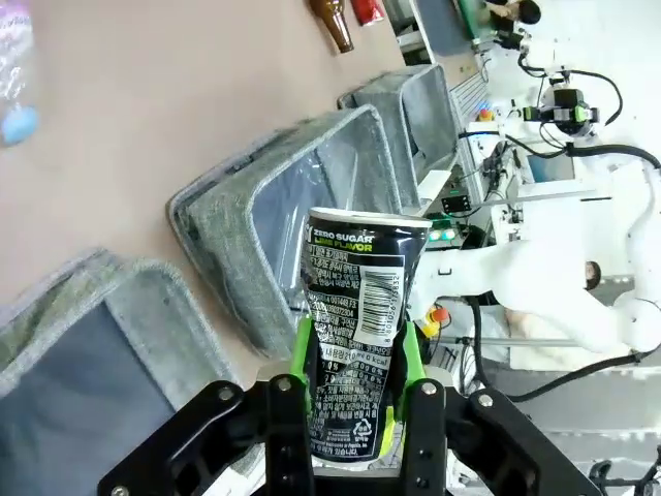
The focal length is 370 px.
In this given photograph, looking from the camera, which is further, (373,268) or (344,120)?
(344,120)

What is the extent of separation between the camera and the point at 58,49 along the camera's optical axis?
0.810 ft

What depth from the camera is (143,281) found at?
290 millimetres

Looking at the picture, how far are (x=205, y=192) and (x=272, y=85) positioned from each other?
216mm

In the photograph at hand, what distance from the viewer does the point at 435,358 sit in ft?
3.82

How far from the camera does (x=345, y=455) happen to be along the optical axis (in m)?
0.13

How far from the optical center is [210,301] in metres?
0.40

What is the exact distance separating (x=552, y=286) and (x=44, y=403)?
844mm

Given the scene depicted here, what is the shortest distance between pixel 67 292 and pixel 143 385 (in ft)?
0.44

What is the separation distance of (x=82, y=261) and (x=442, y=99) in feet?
2.46

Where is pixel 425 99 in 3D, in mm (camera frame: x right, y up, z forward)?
(211, 342, 769)

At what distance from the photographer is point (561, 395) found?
2.65 meters

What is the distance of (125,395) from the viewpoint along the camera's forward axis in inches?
11.94

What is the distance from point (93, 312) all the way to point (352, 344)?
27.0 cm

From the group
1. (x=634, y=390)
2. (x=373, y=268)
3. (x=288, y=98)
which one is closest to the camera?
(x=373, y=268)

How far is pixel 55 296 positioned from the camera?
0.789 feet

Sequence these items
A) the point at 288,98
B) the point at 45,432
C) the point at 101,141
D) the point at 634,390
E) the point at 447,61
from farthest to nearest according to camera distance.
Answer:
the point at 634,390 → the point at 447,61 → the point at 288,98 → the point at 101,141 → the point at 45,432

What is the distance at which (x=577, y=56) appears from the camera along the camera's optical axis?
2.27 meters

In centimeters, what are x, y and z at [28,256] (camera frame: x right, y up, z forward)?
(-25.3, -0.3, 24.2)

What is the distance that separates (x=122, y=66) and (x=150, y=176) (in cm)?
12.1

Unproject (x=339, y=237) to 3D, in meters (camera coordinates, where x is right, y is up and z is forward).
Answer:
(0.003, 0.006, 0.130)

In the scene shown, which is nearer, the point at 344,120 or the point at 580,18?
the point at 344,120
